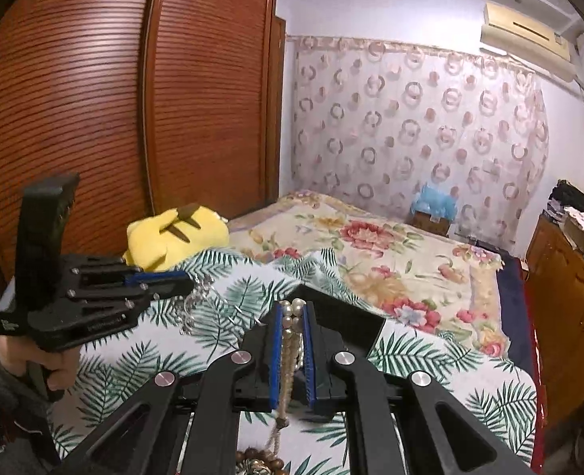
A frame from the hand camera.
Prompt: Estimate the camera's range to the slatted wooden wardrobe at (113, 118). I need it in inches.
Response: 24.6in.

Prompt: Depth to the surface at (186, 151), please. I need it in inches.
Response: 36.4in.

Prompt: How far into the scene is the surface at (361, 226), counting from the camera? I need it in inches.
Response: 50.1in.

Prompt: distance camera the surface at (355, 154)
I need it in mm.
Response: 2003mm.

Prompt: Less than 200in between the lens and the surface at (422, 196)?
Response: Yes.

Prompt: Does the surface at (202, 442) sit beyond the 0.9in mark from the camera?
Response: Yes.

